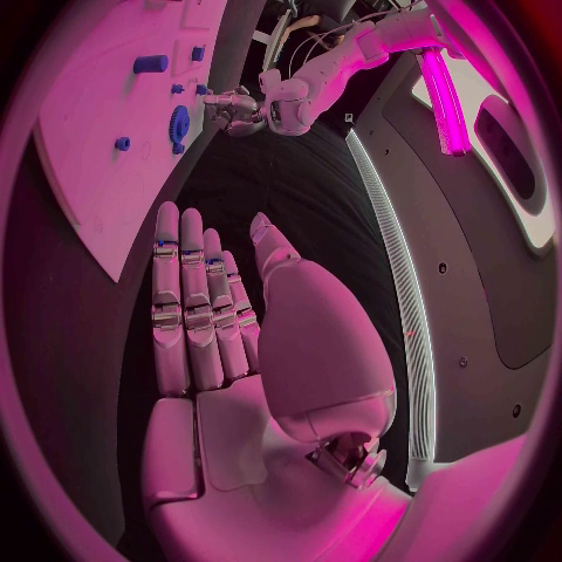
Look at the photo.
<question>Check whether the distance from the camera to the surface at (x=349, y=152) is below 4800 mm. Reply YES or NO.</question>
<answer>YES.</answer>
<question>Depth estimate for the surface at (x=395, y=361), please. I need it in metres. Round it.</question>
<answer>~0.96 m.</answer>
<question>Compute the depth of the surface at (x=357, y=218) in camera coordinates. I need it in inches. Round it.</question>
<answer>~53 in.</answer>
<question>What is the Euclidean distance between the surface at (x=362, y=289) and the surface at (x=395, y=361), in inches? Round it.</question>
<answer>~21 in.</answer>
